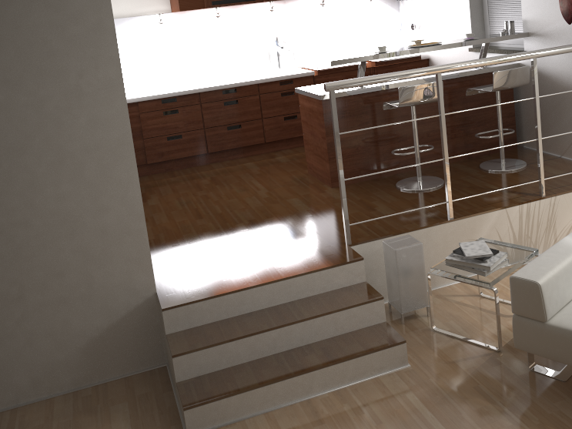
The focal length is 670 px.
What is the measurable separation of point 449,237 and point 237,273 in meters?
1.47

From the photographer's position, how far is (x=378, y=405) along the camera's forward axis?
3.54m

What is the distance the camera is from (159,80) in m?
7.27

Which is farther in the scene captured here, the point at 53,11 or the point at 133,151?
the point at 133,151

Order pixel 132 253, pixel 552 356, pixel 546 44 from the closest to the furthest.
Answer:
pixel 552 356 < pixel 132 253 < pixel 546 44

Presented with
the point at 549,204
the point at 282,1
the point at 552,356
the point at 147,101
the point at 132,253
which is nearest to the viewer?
the point at 552,356

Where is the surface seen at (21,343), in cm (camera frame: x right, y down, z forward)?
(-143, 68, 394)

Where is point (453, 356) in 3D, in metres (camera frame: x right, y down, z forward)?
(0.92, 0.77, 3.85)

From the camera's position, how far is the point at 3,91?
140 inches

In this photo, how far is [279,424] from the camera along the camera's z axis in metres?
3.51

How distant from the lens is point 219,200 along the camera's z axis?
5.73 m

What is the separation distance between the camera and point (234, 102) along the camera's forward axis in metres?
6.94

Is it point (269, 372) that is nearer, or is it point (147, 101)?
point (269, 372)

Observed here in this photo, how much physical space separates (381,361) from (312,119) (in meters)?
2.57

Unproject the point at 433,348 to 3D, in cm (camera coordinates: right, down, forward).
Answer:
(84, 75, 396)

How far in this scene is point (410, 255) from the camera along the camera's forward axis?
4.17m

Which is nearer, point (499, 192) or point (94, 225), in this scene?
point (94, 225)

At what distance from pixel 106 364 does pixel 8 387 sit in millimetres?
512

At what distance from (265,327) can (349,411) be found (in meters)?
0.62

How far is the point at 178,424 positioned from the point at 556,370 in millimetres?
1939

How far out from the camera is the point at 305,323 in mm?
3858

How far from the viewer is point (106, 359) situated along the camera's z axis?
411 cm

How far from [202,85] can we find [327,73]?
53.3 inches
